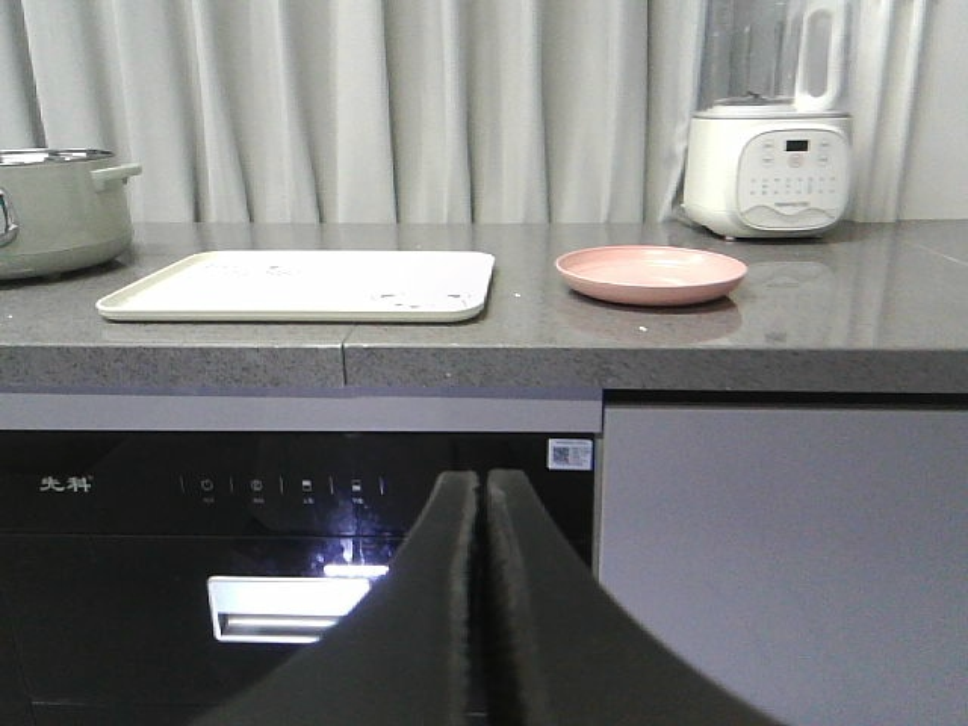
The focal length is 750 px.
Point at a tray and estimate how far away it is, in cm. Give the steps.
Pixel: (283, 286)
Edge pixels: (129, 285), (487, 285)
Apparent size = 487 − 129 = 358 px
Actual size ≈ 37.8 cm
Distance = focal length × actual size ÷ apparent size = 750 × 37.8 ÷ 358 = 79.2 cm
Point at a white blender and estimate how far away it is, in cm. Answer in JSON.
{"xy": [767, 162], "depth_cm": 98.9}
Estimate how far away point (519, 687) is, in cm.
6.8
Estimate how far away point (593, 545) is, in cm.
75.1
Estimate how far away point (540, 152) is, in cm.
120.2
